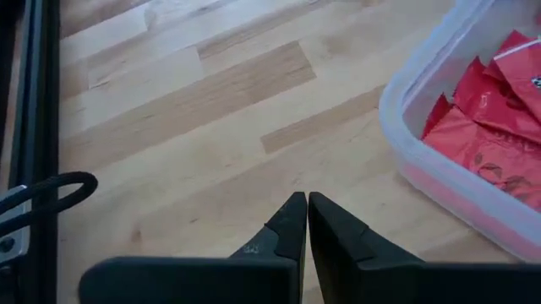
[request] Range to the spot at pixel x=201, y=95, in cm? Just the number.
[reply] 22.6
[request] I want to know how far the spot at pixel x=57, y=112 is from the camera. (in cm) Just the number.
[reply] 24.7
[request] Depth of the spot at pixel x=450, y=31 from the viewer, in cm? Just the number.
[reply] 12.7
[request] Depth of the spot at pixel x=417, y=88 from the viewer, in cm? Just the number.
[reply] 12.6
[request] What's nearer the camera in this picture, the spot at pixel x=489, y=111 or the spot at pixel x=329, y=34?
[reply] spot at pixel x=489, y=111
